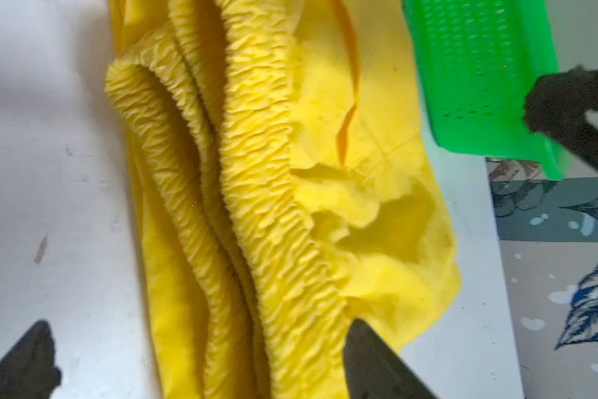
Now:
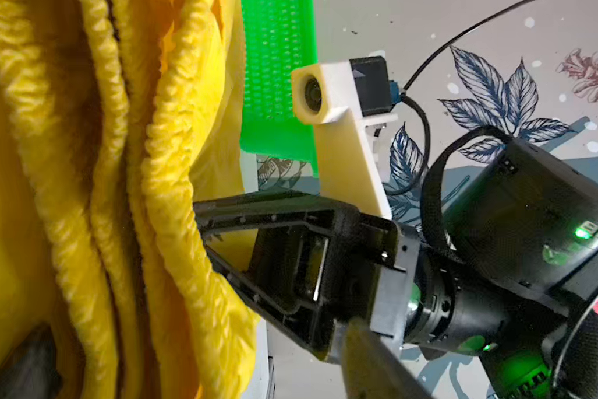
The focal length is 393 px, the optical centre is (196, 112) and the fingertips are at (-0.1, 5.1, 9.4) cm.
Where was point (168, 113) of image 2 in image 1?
[230, 139]
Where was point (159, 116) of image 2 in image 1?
[224, 143]
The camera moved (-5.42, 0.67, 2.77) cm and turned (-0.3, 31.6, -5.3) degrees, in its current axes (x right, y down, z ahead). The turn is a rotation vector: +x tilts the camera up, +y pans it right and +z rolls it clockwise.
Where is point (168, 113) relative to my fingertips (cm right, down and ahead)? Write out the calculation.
Same point in image 1: (230, 139)
Lens distortion: small
Without the rotation = (230, 139) rotated by (0.3, -31.6, 5.3) degrees = (-4, 132)
Shift in x = -4 - 168 = -172 px
Pixels from centre = -4 - 196 = -200 px
Depth = (focal length * move right - pixels from centre * move ahead) / shift = (393 * (-5.42) - (-200) * 2.77) / (-172) = (-2130.06 - (-554)) / (-172) = -1576.06 / (-172) = 9.2 cm
Right of the camera = (x - centre x) * depth / focal length = (168 - 196) * 9.2 / 393 = -0.7 cm
Down from the camera = (y - centre y) * depth / focal length = (113 - 112) * 9.2 / 393 = 0.0 cm
From the fingertips = (right, down, depth) - fingertips = (-0.7, 0.0, 9.2) - (-0.1, 5.1, 9.4) = (-0.6, -5.1, -0.2) cm
Between the fingers? no
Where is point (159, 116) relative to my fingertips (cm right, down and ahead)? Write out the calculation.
Same point in image 1: (224, 143)
Lens distortion: small
Without the rotation = (224, 143) rotated by (0.3, -31.6, 5.3) degrees = (-12, 136)
Shift in x = -12 - 159 = -171 px
Pixels from centre = -12 - 196 = -208 px
Depth = (focal length * move right - pixels from centre * move ahead) / shift = (393 * (-5.42) - (-208) * 2.77) / (-171) = (-2130.06 - (-576.16)) / (-171) = -1553.9 / (-171) = 9.1 cm
Right of the camera = (x - centre x) * depth / focal length = (159 - 196) * 9.1 / 393 = -0.9 cm
Down from the camera = (y - centre y) * depth / focal length = (116 - 112) * 9.1 / 393 = 0.1 cm
From the fingertips = (right, down, depth) - fingertips = (-0.9, 0.1, 9.1) - (-0.1, 5.1, 9.4) = (-0.8, -5.0, -0.3) cm
Between the fingers? no
